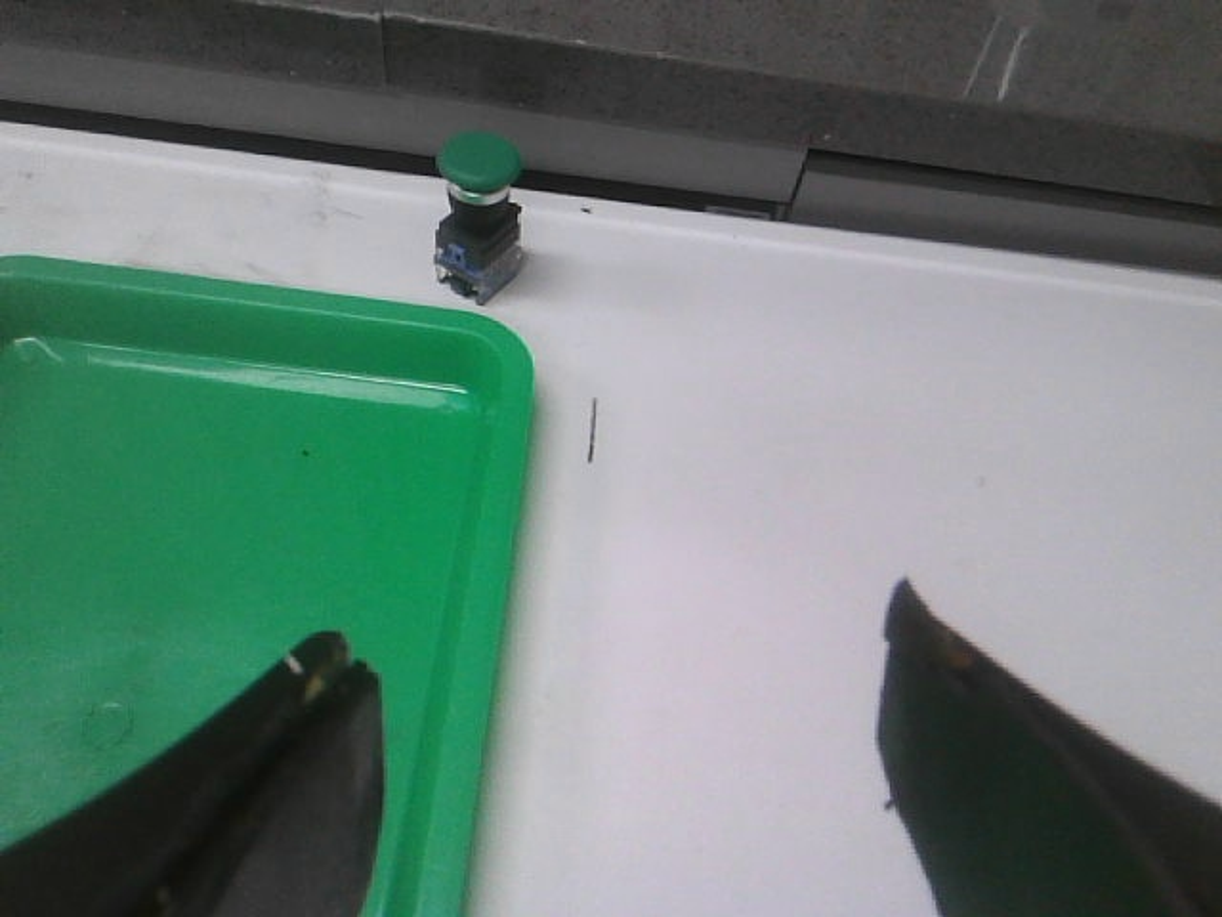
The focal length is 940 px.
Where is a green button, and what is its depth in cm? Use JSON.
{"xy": [478, 161], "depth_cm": 42.9}
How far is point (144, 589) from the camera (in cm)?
36.2
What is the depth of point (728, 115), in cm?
48.6
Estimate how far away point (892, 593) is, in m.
0.41
